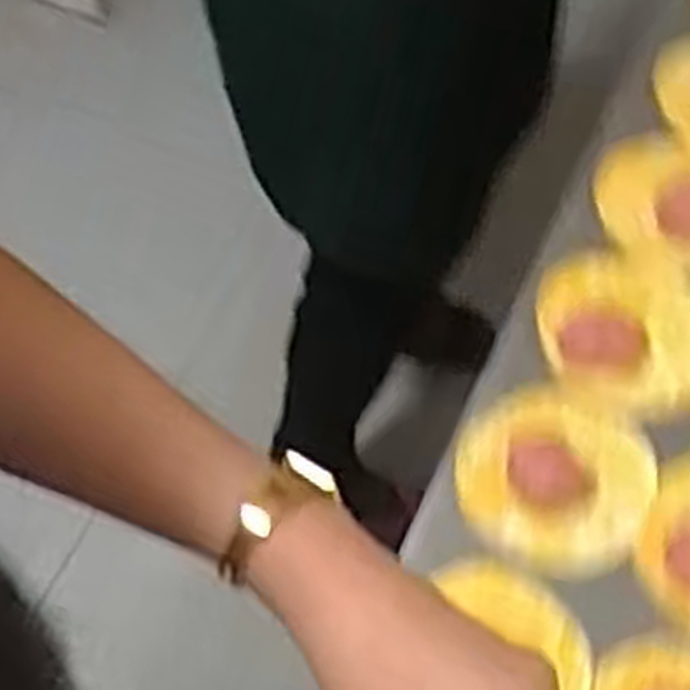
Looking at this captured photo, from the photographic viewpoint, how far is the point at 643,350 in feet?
1.96

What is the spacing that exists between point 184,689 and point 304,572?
2.740 ft

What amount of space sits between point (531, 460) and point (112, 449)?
0.678ft

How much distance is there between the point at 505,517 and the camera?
1.810 feet

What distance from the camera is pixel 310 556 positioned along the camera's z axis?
1.342 feet

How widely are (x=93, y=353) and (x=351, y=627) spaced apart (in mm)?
123

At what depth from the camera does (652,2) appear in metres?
1.03

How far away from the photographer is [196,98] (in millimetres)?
1747

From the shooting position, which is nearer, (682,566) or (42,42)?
(682,566)

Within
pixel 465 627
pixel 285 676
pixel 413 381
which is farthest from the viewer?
pixel 413 381

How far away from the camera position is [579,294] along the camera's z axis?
1.997ft

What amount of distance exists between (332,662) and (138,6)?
1.45 m

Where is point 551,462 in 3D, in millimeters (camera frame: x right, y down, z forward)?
(89, 51, 553)

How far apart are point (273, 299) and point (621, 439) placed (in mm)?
1292

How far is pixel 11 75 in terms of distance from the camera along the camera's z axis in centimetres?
185.5

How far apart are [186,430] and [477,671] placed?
0.402ft

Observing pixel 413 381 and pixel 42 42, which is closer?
pixel 413 381

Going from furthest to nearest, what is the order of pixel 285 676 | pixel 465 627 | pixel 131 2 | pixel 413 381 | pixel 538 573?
pixel 131 2
pixel 413 381
pixel 285 676
pixel 538 573
pixel 465 627

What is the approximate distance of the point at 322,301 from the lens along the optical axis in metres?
1.53

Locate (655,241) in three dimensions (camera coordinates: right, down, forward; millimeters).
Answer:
(153, -51, 629)

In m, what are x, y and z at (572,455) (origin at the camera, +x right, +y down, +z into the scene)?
(0.099, 0.048, 0.560)

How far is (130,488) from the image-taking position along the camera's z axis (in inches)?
16.84

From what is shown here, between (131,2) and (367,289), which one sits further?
(131,2)
